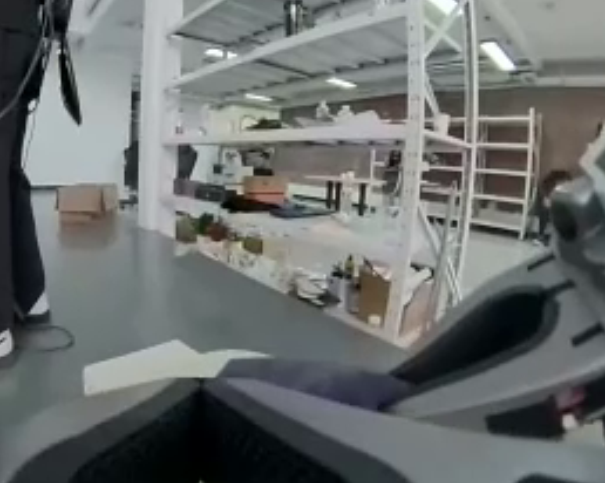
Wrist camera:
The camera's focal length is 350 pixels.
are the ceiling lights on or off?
on
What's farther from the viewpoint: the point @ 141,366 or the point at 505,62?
the point at 505,62
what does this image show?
A low view across the grey floor of a workshop-like room, with white metal shelves full of assorted items, a cardboard box on the floor, a person's legs at the left edge and grey gripper parts up close.
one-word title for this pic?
Workshop
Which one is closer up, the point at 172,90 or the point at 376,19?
the point at 376,19
